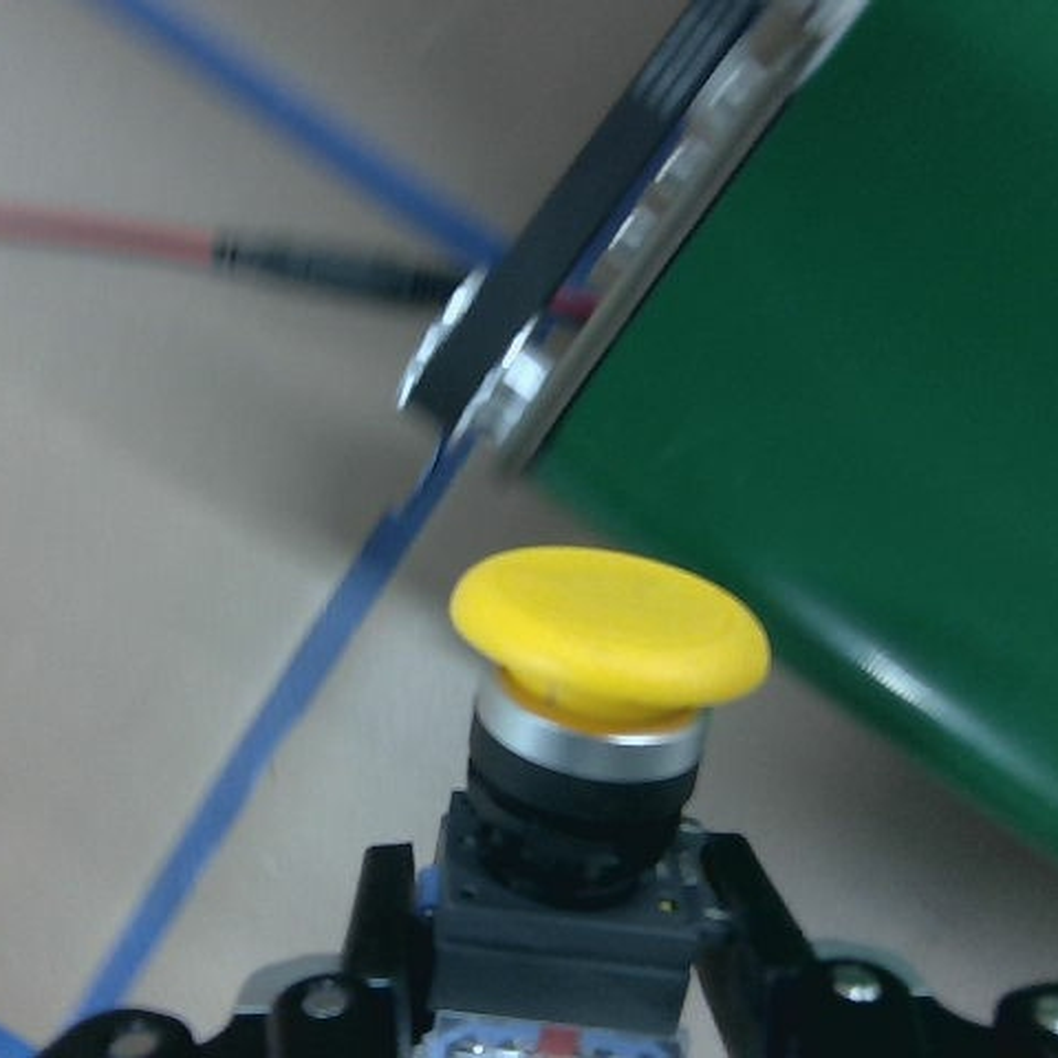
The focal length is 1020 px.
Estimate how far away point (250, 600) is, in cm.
26.5
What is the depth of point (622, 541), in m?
0.191
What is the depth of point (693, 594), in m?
0.142
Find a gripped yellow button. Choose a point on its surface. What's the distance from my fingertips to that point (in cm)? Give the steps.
Where the fingertips would meet: at (552, 898), depth ≈ 16.0 cm
Gripped yellow button: at (611, 638), depth ≈ 12.8 cm
Forward = object depth - fingertip depth = 12.8 - 16.0 = -3.2 cm
Right of the fingertips ≈ 0.5 cm
Down from the fingertips ≈ -4.5 cm
Straight-line distance = √(forward² + right² + down²) = √((-3.2)² + 0.5² + (-4.5)²) = 5.5 cm
